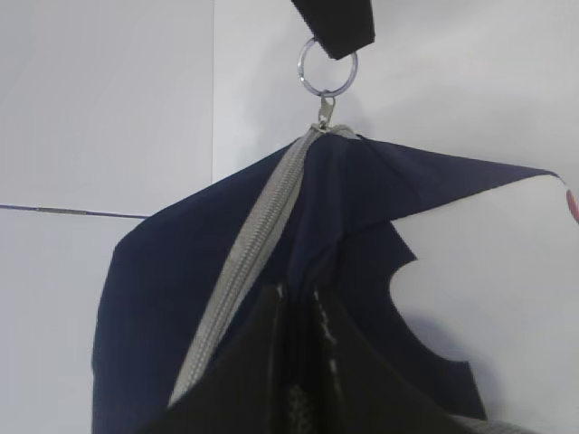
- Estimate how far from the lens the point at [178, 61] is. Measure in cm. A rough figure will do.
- 56 cm or so.
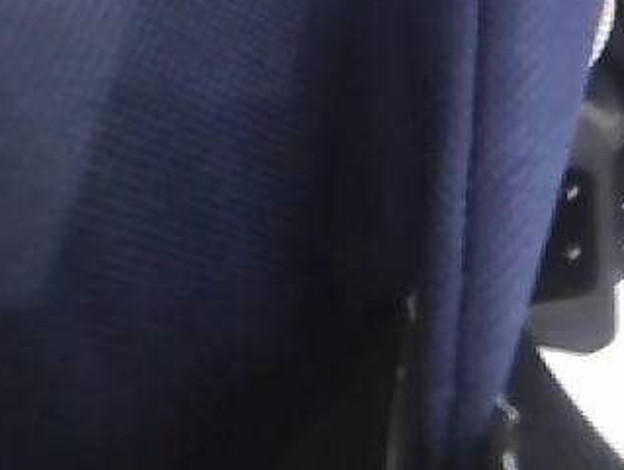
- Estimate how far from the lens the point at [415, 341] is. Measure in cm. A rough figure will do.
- 10 cm or so.
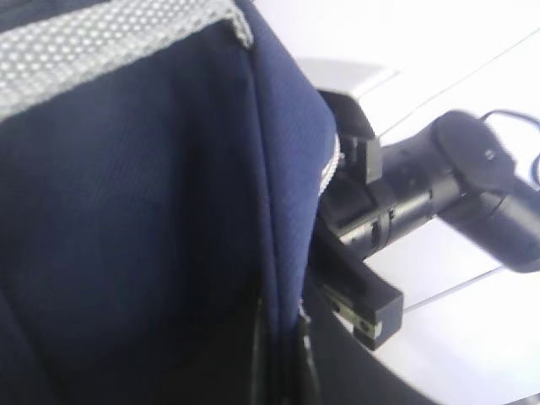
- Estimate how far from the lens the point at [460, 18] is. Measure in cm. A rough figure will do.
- 65 cm or so.
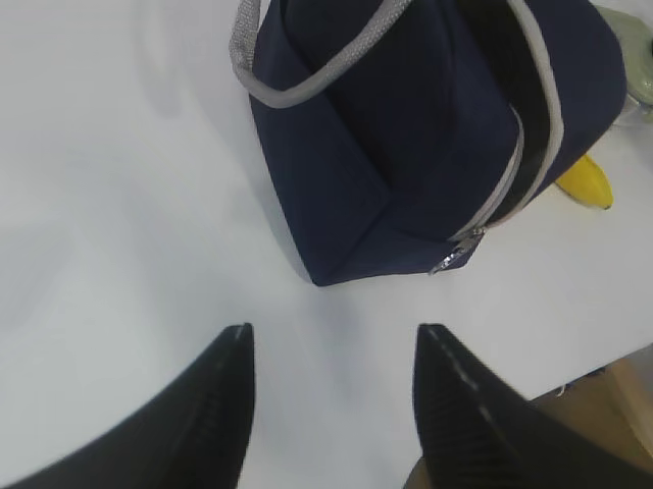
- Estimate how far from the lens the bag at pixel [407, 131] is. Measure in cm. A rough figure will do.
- 27 cm or so.
